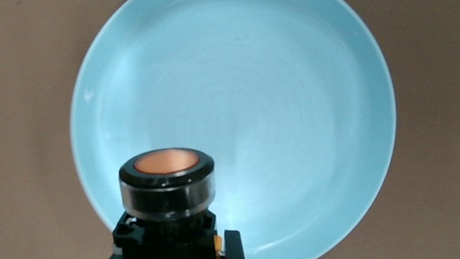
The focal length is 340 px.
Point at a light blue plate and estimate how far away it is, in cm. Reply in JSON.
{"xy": [238, 61], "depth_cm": 20.4}
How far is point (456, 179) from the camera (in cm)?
22.4
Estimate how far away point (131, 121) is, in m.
0.207
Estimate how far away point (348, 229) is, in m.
0.206
